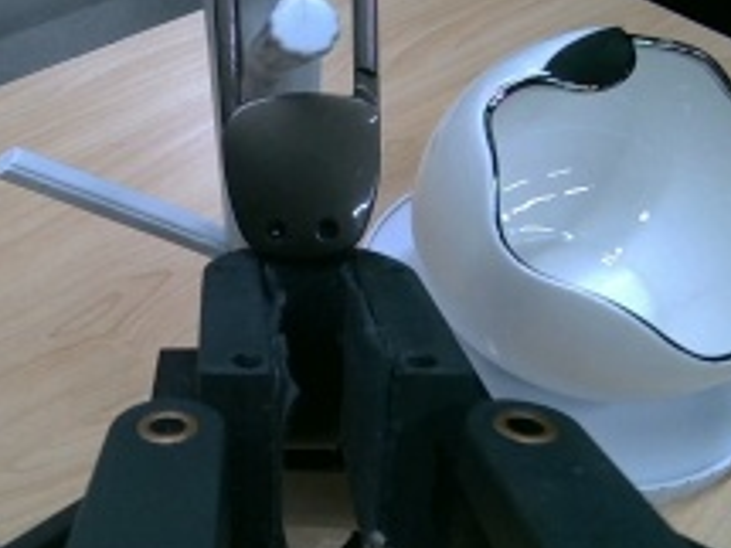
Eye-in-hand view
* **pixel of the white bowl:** (630, 202)
